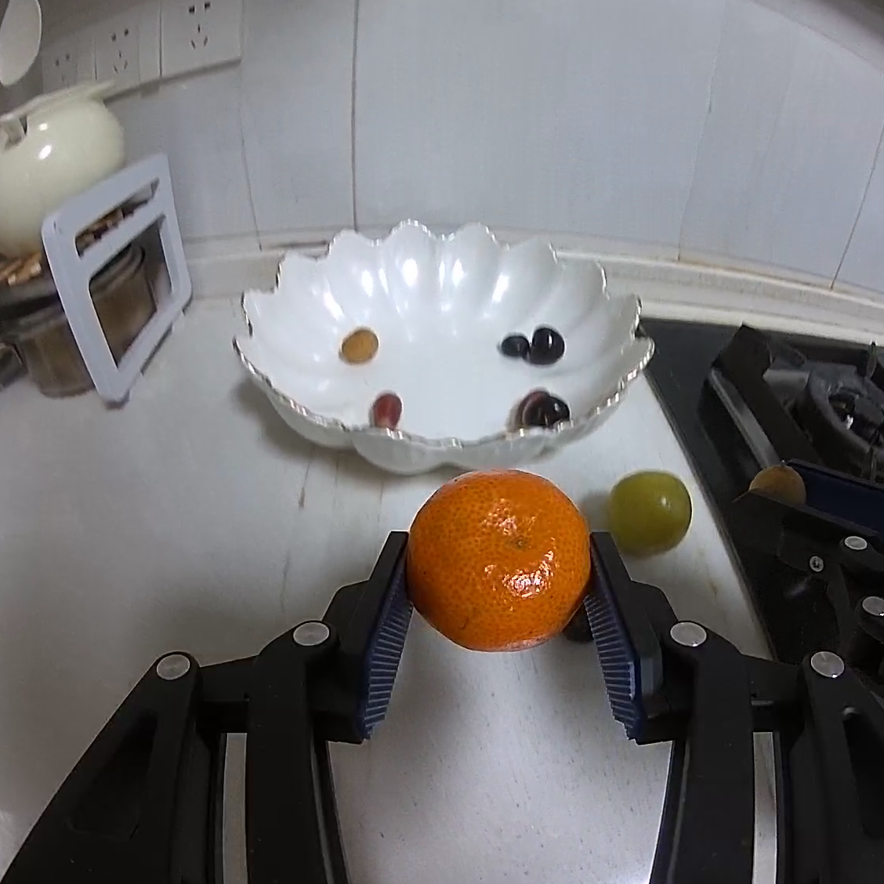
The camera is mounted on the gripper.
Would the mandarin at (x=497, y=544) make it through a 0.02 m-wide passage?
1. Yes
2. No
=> 2.
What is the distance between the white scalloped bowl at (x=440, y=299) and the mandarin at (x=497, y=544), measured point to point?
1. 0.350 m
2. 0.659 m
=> 1.
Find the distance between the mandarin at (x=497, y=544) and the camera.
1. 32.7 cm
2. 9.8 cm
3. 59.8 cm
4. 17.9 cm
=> 2.
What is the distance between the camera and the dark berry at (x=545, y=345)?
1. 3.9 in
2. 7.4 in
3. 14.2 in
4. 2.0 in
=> 3.
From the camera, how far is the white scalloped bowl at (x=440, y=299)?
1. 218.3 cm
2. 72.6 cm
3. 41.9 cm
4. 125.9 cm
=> 3.
